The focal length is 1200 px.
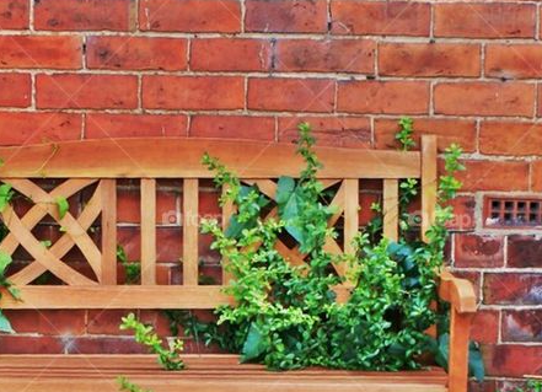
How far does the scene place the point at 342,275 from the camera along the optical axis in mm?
3611

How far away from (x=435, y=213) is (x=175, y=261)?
2.65ft

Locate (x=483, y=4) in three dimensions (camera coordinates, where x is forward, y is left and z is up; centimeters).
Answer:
(379, -65, 58)

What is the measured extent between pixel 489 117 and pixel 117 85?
115 centimetres

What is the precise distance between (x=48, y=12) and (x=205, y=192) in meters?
0.73

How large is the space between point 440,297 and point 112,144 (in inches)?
42.1

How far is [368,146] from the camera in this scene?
376 centimetres

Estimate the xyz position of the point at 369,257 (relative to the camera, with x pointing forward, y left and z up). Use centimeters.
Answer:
(356, -29, -18)

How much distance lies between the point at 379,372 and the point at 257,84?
3.21 feet

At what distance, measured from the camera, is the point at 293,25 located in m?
3.73

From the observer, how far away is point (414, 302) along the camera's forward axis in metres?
3.51

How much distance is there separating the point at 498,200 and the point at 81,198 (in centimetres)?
129

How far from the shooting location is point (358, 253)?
3.59 m

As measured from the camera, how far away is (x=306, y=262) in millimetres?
3642

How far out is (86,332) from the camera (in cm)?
372

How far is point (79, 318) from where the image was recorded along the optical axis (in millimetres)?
3713

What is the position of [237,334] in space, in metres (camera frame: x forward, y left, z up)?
(3.64, 0.10, -0.42)

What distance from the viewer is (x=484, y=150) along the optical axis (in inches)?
149
